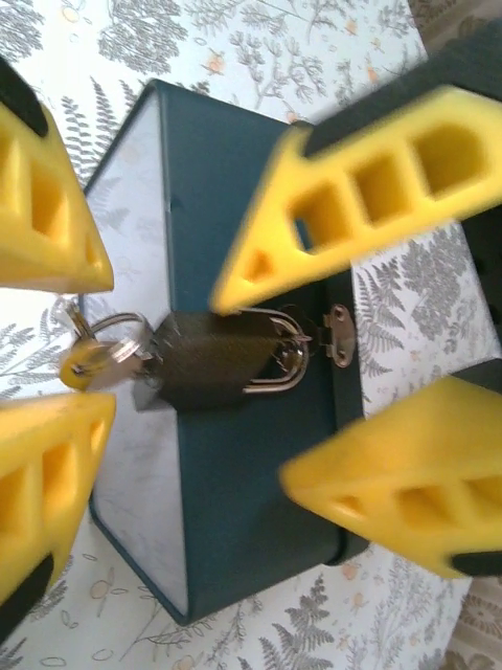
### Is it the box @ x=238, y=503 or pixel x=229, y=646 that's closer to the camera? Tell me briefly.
From the camera's viewpoint, the closer of the box @ x=238, y=503 and pixel x=229, y=646 is the box @ x=238, y=503.

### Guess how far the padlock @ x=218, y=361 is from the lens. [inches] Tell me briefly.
The padlock @ x=218, y=361 is at a depth of 3.9 inches.

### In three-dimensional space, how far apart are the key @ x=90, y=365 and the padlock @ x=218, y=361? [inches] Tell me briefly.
The straight-line distance between the key @ x=90, y=365 and the padlock @ x=218, y=361 is 1.1 inches.

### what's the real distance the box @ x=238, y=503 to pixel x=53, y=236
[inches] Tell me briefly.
The distance of the box @ x=238, y=503 from pixel x=53, y=236 is about 3.6 inches.

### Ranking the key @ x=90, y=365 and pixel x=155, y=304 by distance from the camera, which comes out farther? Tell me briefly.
Out of the key @ x=90, y=365 and pixel x=155, y=304, the one further from the camera is pixel x=155, y=304.

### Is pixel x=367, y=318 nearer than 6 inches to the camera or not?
no

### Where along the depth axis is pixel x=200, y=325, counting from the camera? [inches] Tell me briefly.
Pixel x=200, y=325 appears at a camera distance of 3.7 inches.

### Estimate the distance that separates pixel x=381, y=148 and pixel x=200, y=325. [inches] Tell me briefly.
As the crow flies, pixel x=381, y=148 to pixel x=200, y=325 is 2.0 inches.

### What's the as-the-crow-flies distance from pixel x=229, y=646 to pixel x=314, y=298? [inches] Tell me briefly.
The distance separating pixel x=229, y=646 and pixel x=314, y=298 is roughly 9.5 inches.

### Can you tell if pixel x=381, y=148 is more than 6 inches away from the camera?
no

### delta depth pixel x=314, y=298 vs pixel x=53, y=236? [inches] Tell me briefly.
The front-to-back separation from pixel x=53, y=236 back to pixel x=314, y=298 is 3.0 inches.

